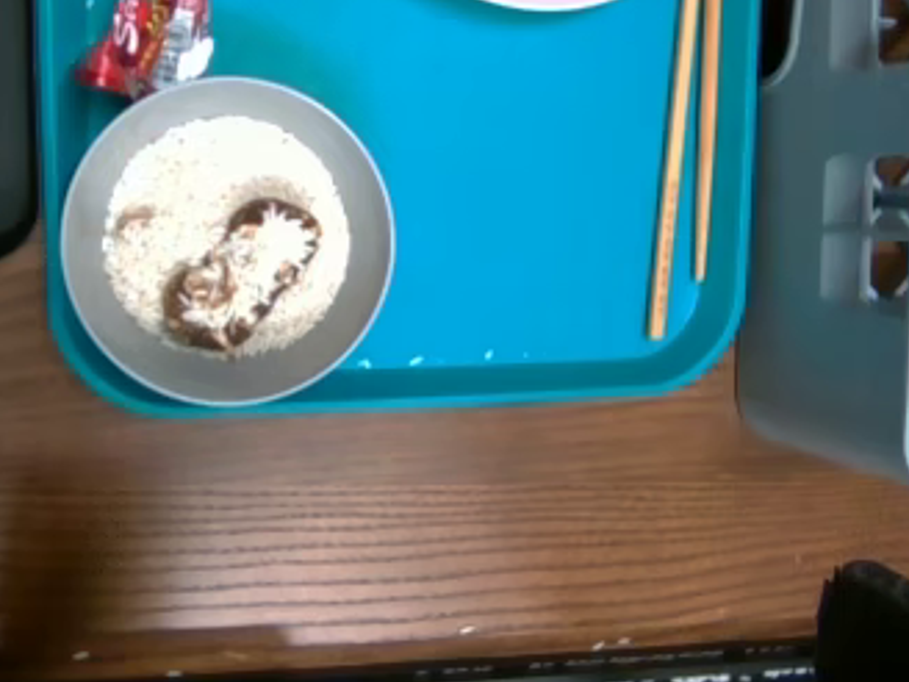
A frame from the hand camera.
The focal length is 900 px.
The red wrapper sits 27.1 cm from the gripper's fingertips.
Seen from the wrist camera, the teal tray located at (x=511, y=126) is offset from the fingertips by 5.1 cm to the right.
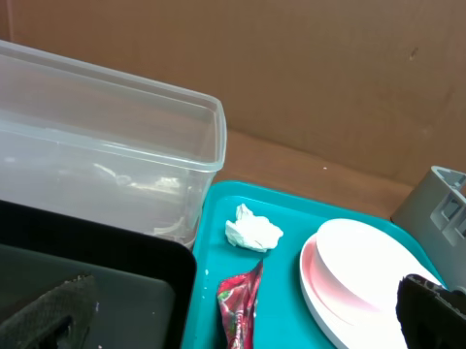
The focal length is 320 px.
The teal tray located at (x=287, y=329) sits 21.2 cm from the gripper's fingertips.
Seen from the wrist camera, the black tray located at (x=5, y=238) is offset from the fingertips by 20.1 cm to the left.
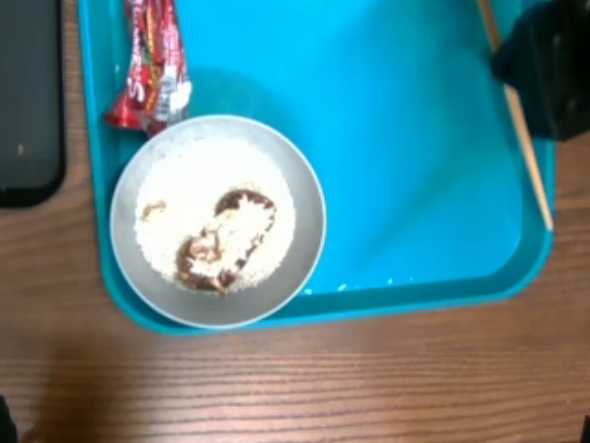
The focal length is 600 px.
The white bowl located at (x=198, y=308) sits 25.8 cm from the gripper's fingertips.
Seen from the wrist camera, the red snack wrapper is offset from the fingertips by 8.3 cm to the left.
